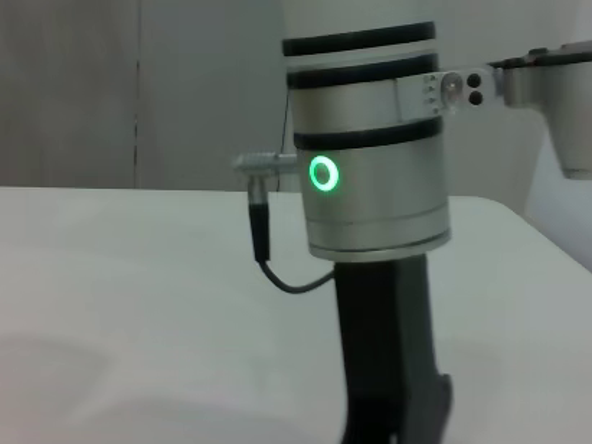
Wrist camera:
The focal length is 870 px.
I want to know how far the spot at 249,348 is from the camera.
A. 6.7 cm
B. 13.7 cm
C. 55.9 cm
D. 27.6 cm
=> C
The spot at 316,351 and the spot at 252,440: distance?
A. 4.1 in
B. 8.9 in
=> A
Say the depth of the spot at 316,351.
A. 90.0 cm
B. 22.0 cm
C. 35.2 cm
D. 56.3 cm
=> D
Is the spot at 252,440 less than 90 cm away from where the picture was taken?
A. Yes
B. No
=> A
